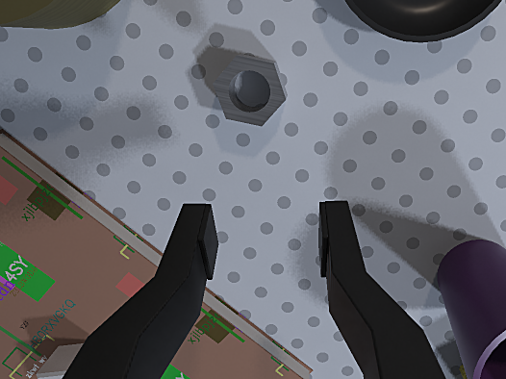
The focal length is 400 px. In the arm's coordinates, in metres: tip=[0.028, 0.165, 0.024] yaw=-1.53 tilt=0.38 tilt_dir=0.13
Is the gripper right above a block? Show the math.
Block: at (59, 362)
Where the gripper would land: (281, 154)
Error right in the picture ≈ -0.128 m
Error up in the picture ≈ -0.114 m
Picture right, in the arm's axes = (cos(yaw), sin(yaw)) = (cos(-1.53), sin(-1.53)) = (0.041, -0.999)
Picture up, in the arm's axes = (-sin(yaw), cos(yaw)) = (0.999, 0.041)
Move = error right × picture right + error up × picture up = -0.128 × (0.041, -0.999) + (-0.114) × (0.999, 0.041) = (-0.119, 0.123) m
New position = tip + move = (0.028, 0.165) + (-0.119, 0.123) = (-0.091, 0.288) m
Distance to move = √((-0.119)² + 0.123²) = 0.171 m
Lined up (within 0.02 m)? 0.171 ≥ 0.02, so no
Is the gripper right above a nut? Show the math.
Nut: at (236, 104)
Where the gripper would land: (281, 154)
Error right in the picture ≈ -0.023 m
Error up in the picture ≈ 0.030 m
Picture right, in the arm's axes = (cos(yaw), sin(yaw)) = (cos(-1.53), sin(-1.53)) = (0.041, -0.999)
Picture up, in the arm's axes = (-sin(yaw), cos(yaw)) = (0.999, 0.041)
Move = error right × picture right + error up × picture up = -0.023 × (0.041, -0.999) + 0.030 × (0.999, 0.041) = (0.029, 0.024) m
New position = tip + move = (0.028, 0.165) + (0.029, 0.024) = (0.057, 0.189) m
Distance to move = √(0.029² + 0.024²) = 0.038 m
Lined up (within 0.02 m)? 0.038 ≥ 0.02, so no
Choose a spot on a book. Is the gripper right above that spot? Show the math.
Book: at (40, 280)
Where the gripper would land: (281, 154)
Error right in the picture ≈ -0.140 m
Error up in the picture ≈ -0.071 m
Picture right, in the arm's axes = (cos(yaw), sin(yaw)) = (cos(-1.53), sin(-1.53)) = (0.041, -0.999)
Picture up, in the arm's axes = (-sin(yaw), cos(yaw)) = (0.999, 0.041)
Move = error right × picture right + error up × picture up = -0.140 × (0.041, -0.999) + (-0.071) × (0.999, 0.041) = (-0.077, 0.137) m
New position = tip + move = (0.028, 0.165) + (-0.077, 0.137) = (-0.049, 0.302) m
Distance to move = √((-0.077)² + 0.137²) = 0.157 m
Lined up (within 0.02 m)? 0.157 ≥ 0.02, so no
